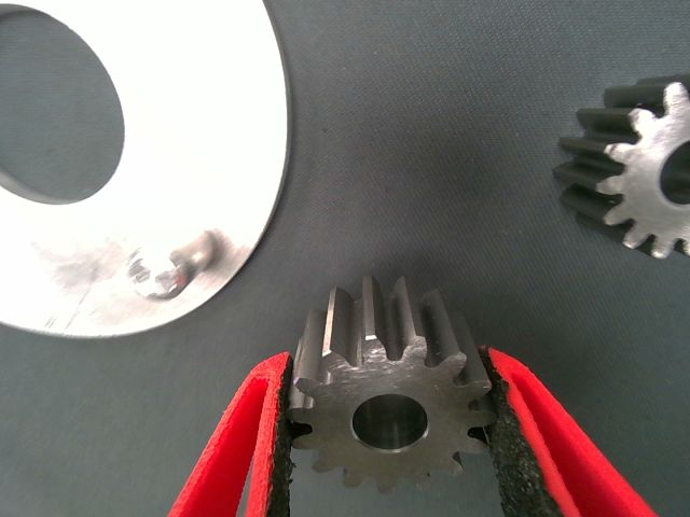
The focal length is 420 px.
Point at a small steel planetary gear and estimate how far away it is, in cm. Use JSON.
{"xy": [391, 387], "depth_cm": 7.8}
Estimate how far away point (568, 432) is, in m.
0.068
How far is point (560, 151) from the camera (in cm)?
11.0
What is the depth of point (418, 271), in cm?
12.3
